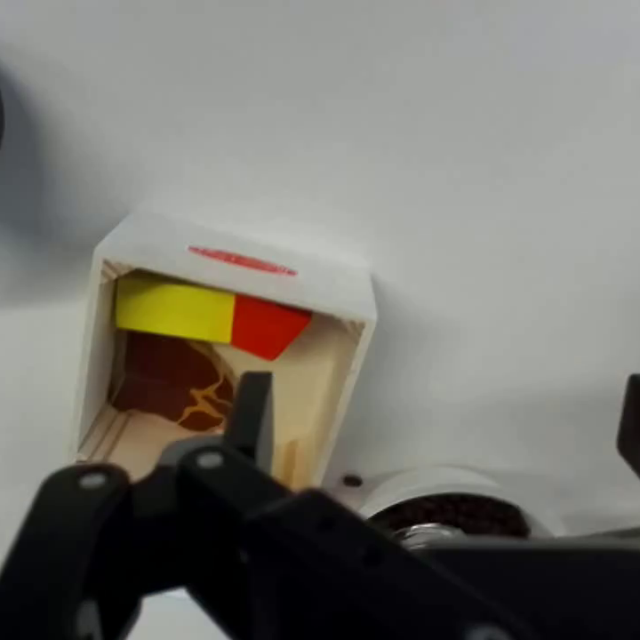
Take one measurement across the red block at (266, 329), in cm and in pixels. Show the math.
True size ≈ 3.4 cm
Endpoints: (233, 321), (296, 337)
Size in the image = √((296 - 233)² + (337 - 321)²) = 65 px
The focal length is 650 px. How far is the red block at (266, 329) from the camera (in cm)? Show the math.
Depth = focal length × true size / size in the image = 650 × 3.4 / 65 = 34.0 cm
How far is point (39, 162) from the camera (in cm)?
32.9
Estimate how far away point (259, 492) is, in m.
0.105
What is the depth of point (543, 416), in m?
0.396
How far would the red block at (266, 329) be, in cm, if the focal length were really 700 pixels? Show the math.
Depth = focal length × true size / size in the image = 700 × 3.4 / 65 = 36.6 cm
